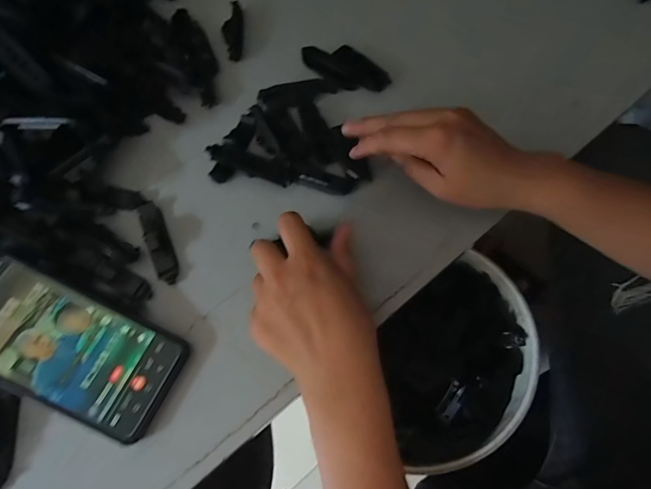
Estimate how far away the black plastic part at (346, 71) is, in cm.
40.2
